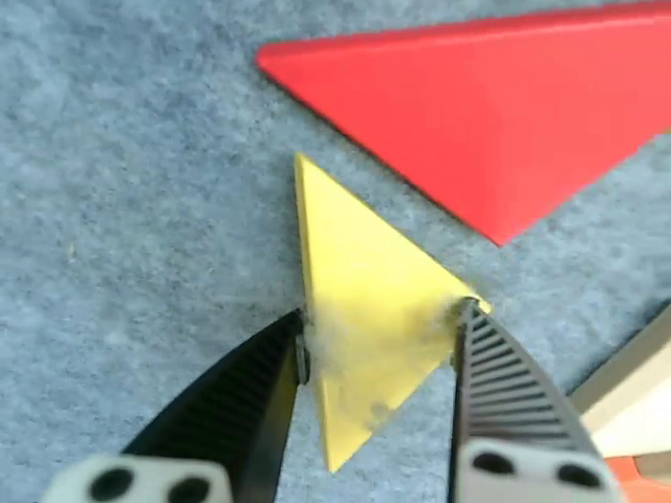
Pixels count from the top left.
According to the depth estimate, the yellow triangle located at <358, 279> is 4.3in from the camera.
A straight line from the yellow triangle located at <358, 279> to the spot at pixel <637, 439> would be 4.2in long.
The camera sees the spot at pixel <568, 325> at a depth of 4.8in.
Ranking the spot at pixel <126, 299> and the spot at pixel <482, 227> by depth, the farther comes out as the spot at pixel <126, 299>.
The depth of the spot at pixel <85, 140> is 4.3in.
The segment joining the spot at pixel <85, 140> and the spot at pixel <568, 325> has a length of 5.0in.
